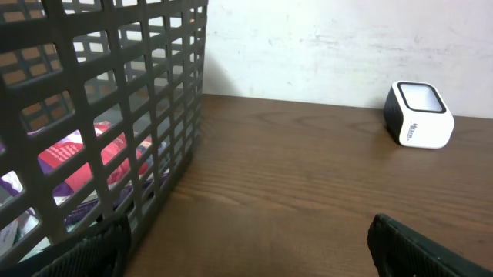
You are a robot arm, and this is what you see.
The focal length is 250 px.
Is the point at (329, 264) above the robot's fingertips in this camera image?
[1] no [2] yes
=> 1
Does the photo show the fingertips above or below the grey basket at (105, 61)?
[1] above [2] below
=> 2
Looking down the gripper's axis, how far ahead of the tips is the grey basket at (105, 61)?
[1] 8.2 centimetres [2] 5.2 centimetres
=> 1
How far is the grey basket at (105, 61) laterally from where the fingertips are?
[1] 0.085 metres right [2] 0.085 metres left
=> 2
